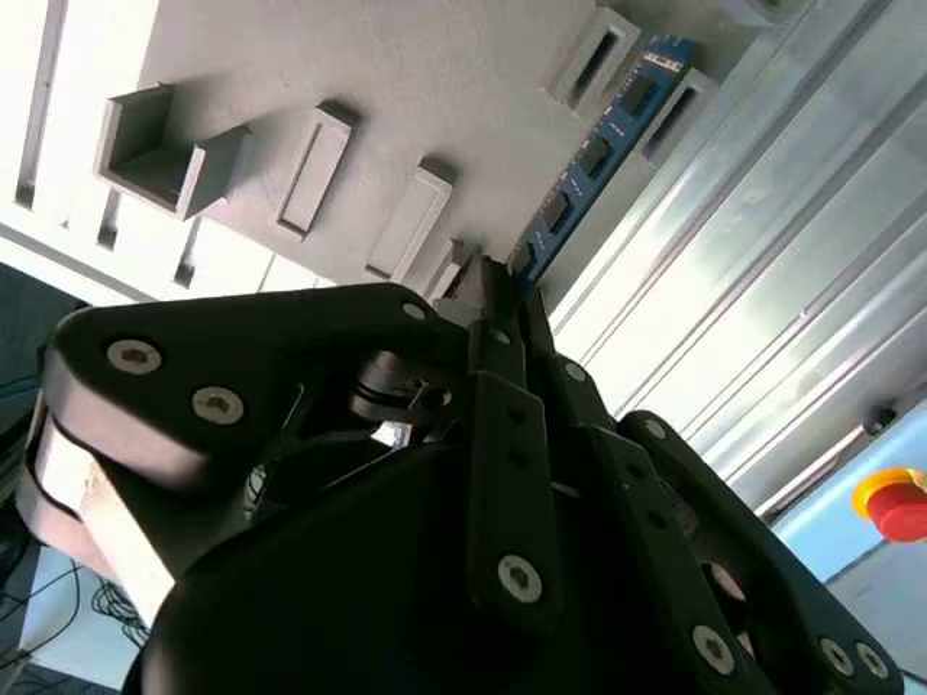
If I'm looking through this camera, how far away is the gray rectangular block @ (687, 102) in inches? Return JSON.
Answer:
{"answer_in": 8.3}
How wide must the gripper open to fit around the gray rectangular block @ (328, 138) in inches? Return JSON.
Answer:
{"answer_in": 0.6}
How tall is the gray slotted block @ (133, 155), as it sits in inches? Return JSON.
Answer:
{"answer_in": 1.5}
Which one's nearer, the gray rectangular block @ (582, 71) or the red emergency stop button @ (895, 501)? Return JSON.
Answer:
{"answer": "gray rectangular block"}
